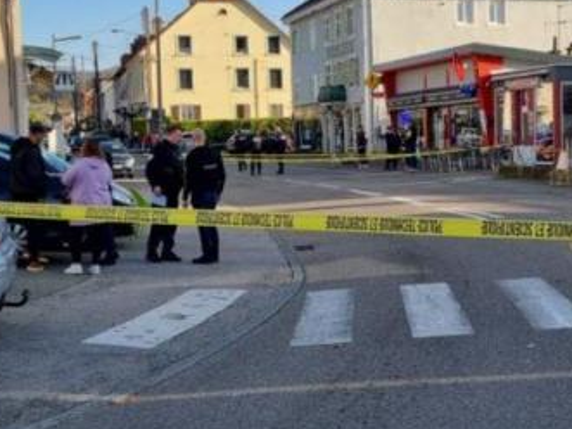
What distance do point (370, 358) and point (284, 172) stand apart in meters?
32.9

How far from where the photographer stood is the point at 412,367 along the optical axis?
7294 millimetres

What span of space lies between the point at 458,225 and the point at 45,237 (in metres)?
7.56

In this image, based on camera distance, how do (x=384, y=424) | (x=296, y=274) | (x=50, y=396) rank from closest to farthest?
(x=384, y=424), (x=50, y=396), (x=296, y=274)

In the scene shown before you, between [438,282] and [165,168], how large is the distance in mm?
4674

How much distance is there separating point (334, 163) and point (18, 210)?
39.3 metres

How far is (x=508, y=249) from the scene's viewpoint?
1375 centimetres

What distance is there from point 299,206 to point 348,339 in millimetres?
13665

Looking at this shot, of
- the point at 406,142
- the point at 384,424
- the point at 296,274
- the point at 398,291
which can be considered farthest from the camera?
the point at 406,142

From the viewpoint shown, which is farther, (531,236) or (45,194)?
(45,194)

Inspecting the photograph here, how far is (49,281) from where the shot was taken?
1212 centimetres

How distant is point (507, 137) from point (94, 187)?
2580cm

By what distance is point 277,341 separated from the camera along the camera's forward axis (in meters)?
8.51

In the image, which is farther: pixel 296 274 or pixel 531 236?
pixel 296 274

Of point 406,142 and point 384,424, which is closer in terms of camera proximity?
point 384,424

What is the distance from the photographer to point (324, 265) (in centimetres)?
1337

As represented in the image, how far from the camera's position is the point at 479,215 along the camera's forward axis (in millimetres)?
17842

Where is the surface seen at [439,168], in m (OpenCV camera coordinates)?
(5.61, -1.67, 36.62)

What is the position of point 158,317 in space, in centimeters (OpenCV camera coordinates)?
(-120, 97, 982)

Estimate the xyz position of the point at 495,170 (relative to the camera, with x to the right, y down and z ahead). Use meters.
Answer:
(6.87, -1.44, 32.83)

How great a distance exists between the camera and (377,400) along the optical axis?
6.46 m

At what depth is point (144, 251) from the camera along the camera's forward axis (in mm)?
14961

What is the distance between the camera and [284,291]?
37.0 feet
